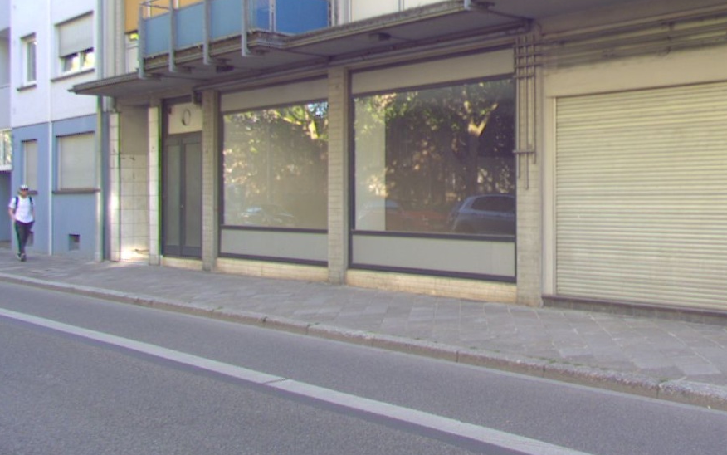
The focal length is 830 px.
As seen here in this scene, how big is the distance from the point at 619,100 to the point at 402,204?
10282 mm

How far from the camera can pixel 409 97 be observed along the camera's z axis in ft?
43.0

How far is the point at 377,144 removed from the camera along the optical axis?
13.6 m

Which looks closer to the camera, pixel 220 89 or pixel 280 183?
pixel 220 89

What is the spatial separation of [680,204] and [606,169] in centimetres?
105

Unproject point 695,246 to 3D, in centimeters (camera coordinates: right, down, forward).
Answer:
(360, 21, 862)

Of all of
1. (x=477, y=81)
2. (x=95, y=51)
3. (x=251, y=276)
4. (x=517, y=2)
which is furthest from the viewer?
(x=95, y=51)

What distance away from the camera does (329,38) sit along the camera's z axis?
38.8ft

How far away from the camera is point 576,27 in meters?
9.67

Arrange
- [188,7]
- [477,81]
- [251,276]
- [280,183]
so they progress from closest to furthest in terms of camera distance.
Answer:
[477,81] < [188,7] < [251,276] < [280,183]

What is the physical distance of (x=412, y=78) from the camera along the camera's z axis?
1213 cm

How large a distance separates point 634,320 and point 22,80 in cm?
2023

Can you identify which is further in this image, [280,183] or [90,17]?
[90,17]

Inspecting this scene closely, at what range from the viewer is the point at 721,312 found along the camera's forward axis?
839cm

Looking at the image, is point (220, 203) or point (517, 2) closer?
point (517, 2)

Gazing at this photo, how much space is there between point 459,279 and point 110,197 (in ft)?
35.6

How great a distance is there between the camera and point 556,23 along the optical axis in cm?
986

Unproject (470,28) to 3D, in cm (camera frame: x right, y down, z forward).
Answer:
(143, -256, 1078)

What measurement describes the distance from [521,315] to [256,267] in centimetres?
666

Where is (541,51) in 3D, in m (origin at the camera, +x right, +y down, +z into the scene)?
(2.20, -2.12, 9.98)

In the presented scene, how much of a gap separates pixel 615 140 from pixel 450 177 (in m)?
11.0

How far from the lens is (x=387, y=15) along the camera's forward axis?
12.5 meters

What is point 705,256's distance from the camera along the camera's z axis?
8.53 metres
